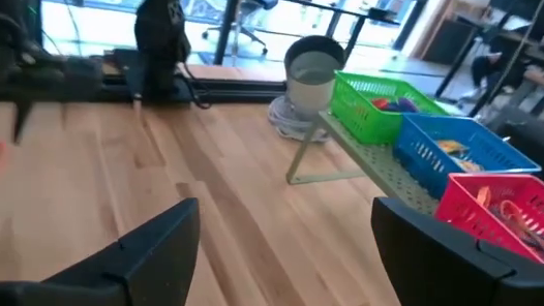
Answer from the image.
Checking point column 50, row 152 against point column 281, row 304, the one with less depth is point column 281, row 304.
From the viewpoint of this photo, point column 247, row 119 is 27 inches away.
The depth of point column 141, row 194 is 17 inches.
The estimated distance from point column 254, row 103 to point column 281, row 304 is 19 inches.
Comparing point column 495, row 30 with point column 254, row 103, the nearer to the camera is point column 254, row 103.
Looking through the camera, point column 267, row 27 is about 146 inches away.
